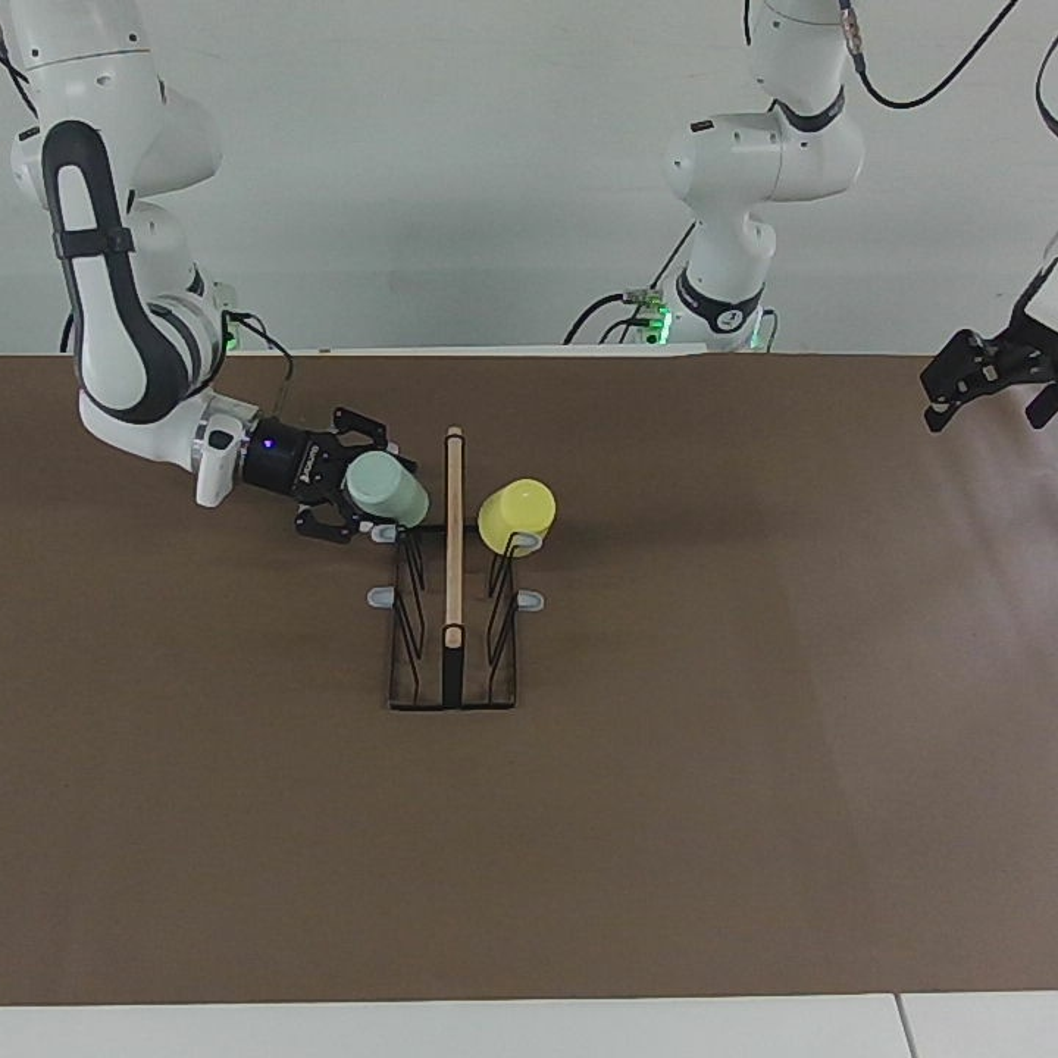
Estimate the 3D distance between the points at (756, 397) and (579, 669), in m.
0.484
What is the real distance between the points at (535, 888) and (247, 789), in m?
0.295
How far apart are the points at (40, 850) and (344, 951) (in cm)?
30.6
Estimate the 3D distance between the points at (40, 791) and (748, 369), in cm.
100.9
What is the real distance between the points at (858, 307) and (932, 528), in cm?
111.5
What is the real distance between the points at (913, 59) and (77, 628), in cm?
162.8
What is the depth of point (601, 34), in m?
1.508
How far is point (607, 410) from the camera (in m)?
1.201
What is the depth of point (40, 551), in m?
1.047
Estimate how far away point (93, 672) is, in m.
0.963
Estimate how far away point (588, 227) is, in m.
1.829
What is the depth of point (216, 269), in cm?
185.7
